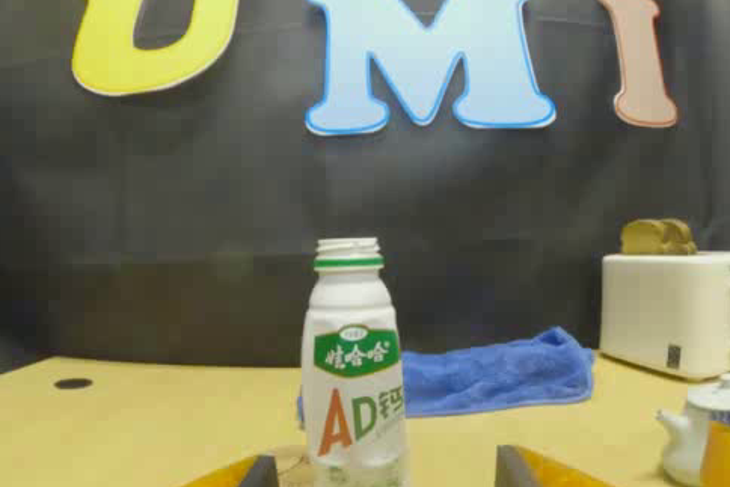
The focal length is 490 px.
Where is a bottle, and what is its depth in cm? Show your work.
Pixel: (355, 394)
Edge pixels: (298, 390), (404, 382)
Size in pixels = √((404 - 298)² + (390 - 382)²) = 106 px
Real size ≈ 5.9 cm
Distance = focal length × real size / size in pixels = 490 × 5.9 / 106 = 27.3 cm
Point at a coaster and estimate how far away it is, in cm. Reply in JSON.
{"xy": [296, 471], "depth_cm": 35.9}
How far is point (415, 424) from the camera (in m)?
0.47
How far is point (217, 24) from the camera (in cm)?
66.4
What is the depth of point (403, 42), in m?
0.67
